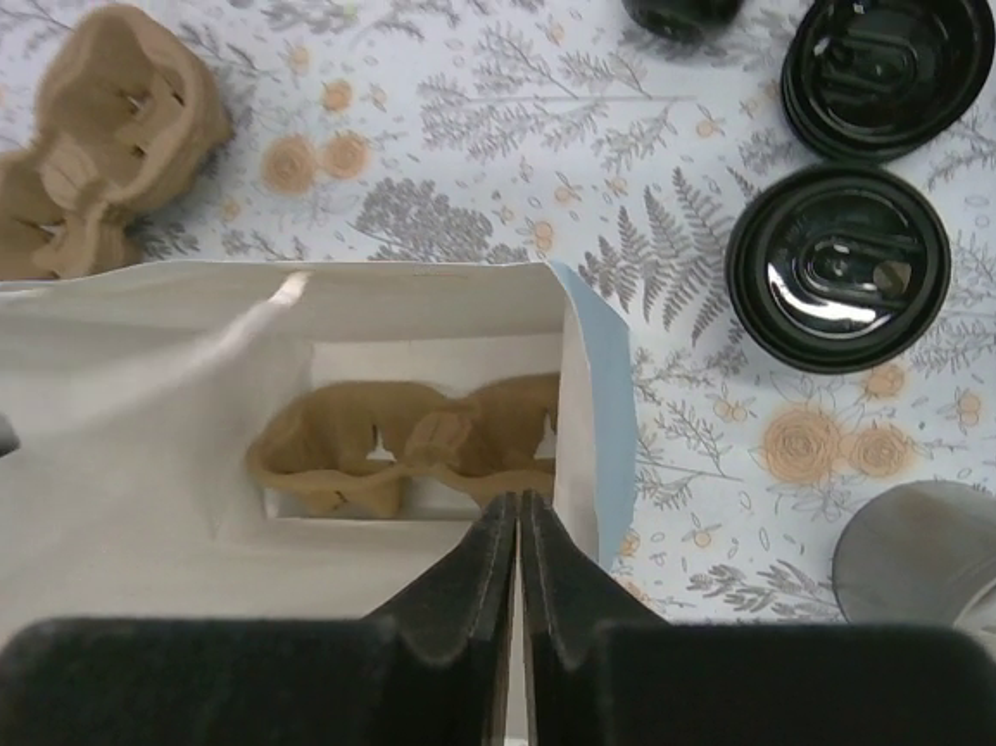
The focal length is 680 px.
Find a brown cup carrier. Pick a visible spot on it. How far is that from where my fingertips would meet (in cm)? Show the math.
Where the fingertips would meet: pixel (517, 509), depth ~ 14.9 cm
Brown cup carrier: pixel (475, 441), depth ~ 35.8 cm
Forward = object depth - fingertip depth = 35.8 - 14.9 = 20.9 cm
Right of the fingertips ~ -2.4 cm
Down from the fingertips ~ -0.9 cm
Total distance = sqrt(forward**2 + right**2 + down**2) = sqrt(20.9**2 + (-2.4)**2 + (-0.9)**2) = 21.1 cm
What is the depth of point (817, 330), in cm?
27.9
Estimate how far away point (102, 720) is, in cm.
3.1
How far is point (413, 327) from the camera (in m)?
0.382
